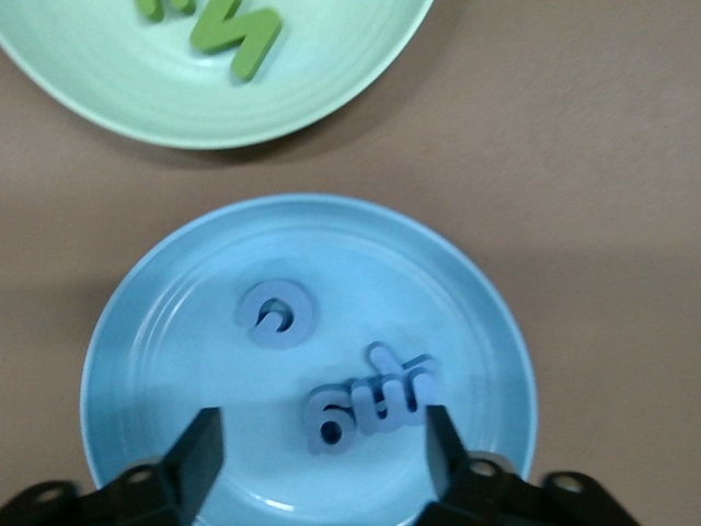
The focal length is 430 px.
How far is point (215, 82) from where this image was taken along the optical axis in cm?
19.4

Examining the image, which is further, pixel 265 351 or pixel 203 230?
pixel 265 351

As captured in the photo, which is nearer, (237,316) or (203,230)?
(203,230)

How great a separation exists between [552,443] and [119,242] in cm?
23.8

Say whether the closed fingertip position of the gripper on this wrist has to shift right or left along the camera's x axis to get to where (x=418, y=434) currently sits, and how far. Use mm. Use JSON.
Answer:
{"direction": "right", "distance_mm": 44}

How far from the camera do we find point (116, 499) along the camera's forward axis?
0.328 ft

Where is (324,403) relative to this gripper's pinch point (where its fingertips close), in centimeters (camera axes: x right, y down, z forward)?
(-0.3, 0.8, 4.2)

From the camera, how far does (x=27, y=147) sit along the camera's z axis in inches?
7.98

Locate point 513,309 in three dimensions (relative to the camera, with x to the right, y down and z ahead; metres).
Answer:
(0.078, 0.022, 0.205)

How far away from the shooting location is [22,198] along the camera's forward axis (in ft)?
0.675

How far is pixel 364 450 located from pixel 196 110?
0.181 meters

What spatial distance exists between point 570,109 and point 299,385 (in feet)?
0.598

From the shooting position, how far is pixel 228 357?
208mm

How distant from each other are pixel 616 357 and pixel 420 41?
0.178 m

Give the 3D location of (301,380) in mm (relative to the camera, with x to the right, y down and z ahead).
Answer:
(-25, 57, 209)

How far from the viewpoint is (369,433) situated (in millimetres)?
196

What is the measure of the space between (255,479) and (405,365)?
0.098 meters

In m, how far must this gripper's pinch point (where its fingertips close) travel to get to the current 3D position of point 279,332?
0.055

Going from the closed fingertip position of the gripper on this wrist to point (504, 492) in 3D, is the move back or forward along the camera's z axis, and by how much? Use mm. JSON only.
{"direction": "back", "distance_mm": 63}

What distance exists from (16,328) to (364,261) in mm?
180

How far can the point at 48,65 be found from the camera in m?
0.177

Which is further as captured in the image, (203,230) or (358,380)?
(358,380)

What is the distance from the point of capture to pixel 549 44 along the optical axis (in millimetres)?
189

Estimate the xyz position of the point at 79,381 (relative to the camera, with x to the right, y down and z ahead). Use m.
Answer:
(-0.140, 0.060, 0.215)

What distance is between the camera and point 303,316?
0.668 ft
